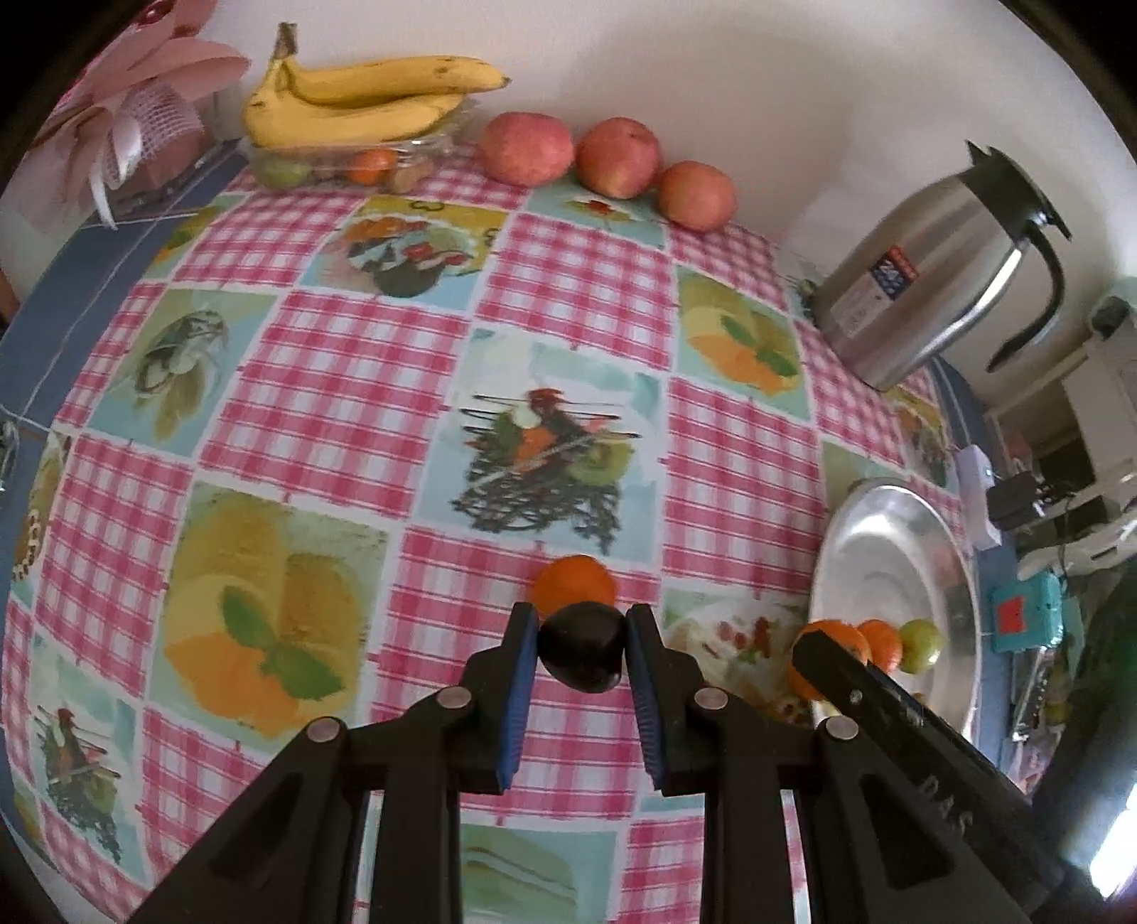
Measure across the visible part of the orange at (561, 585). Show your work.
Real size ≈ 3.3 cm
Opposite edges: (531, 592), (611, 576)
Size in the image = sqrt((611 - 531)^2 + (592 - 576)^2) = 82 px
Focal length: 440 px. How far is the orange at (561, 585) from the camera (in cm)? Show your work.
Distance = focal length * real size / size in the image = 440 * 3.3 / 82 = 17.7 cm
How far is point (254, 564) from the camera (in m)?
0.16
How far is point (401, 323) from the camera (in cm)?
21.9
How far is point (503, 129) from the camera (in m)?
0.24
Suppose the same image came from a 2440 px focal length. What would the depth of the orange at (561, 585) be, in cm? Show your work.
Distance = focal length * real size / size in the image = 2440 * 3.3 / 82 = 98.2 cm
